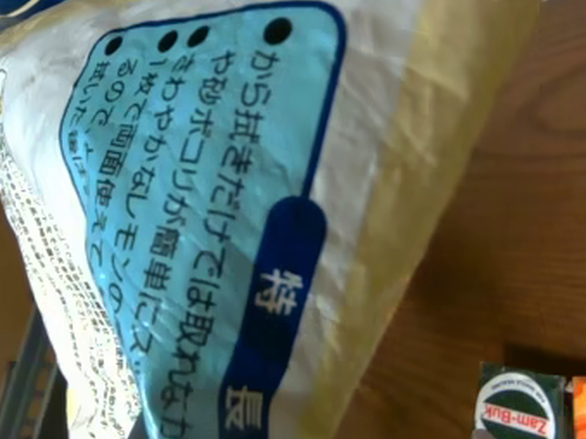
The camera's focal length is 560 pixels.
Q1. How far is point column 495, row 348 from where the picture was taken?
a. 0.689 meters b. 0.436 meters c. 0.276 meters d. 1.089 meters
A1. b.

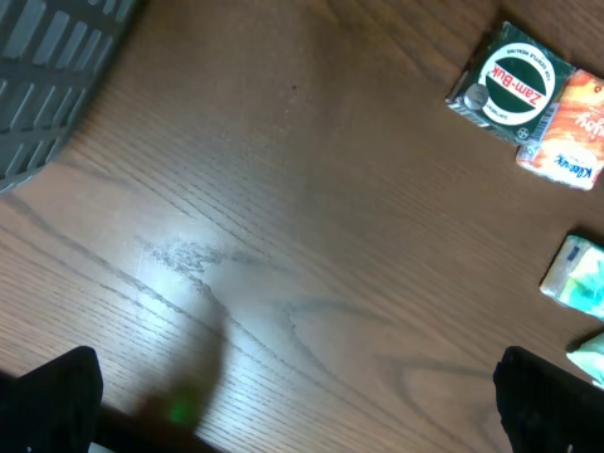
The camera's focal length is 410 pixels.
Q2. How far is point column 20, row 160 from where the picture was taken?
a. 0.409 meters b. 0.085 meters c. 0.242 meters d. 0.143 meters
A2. c.

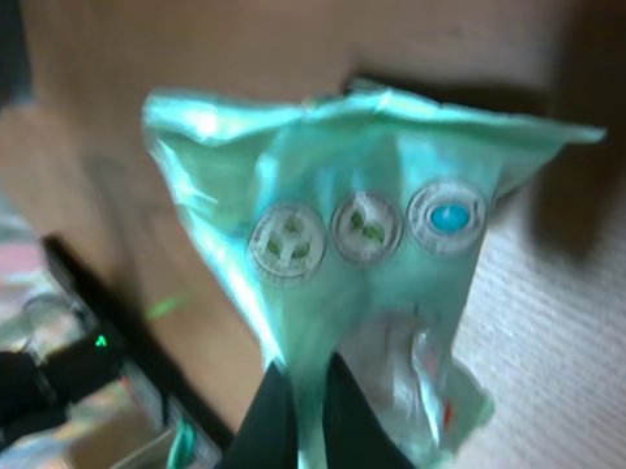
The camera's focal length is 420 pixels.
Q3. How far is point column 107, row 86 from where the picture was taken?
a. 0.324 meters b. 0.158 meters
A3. a.

